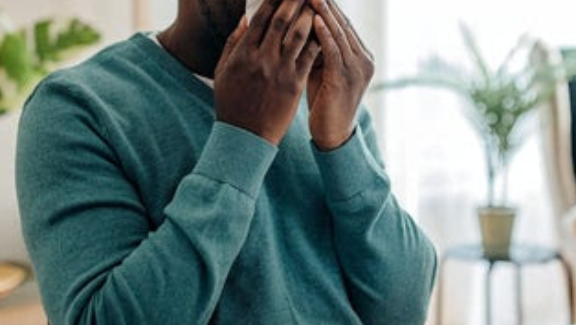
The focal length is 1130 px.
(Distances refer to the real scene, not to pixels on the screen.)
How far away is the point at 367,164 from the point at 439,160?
2271 mm

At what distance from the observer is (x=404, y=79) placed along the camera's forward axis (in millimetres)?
2865

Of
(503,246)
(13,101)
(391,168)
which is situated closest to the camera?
(13,101)

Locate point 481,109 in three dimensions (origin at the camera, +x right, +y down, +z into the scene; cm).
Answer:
(48, -13, 281)

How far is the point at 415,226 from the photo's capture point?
4.01 ft

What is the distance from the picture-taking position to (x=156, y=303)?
0.97 metres

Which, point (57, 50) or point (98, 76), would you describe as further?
point (57, 50)

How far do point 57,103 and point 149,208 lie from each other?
0.13 m

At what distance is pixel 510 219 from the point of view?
2704 mm

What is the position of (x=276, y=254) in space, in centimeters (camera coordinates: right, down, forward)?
(-1, 9, 110)

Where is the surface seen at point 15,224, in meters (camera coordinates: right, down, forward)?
(-0.66, 0.15, 2.76)

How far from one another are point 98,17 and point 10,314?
0.83 metres

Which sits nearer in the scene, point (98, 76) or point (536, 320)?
point (98, 76)

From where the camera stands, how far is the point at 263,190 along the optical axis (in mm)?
1144

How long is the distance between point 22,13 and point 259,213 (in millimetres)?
1776

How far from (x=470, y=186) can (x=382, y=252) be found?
7.72ft

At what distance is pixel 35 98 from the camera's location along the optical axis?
1088 mm

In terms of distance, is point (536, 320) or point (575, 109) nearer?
point (575, 109)

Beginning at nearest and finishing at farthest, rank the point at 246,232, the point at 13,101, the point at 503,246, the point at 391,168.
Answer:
the point at 246,232, the point at 13,101, the point at 503,246, the point at 391,168

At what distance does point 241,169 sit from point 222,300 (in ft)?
0.43

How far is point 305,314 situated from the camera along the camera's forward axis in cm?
111

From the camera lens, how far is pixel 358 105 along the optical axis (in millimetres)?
1186

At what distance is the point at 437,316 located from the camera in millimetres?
3100
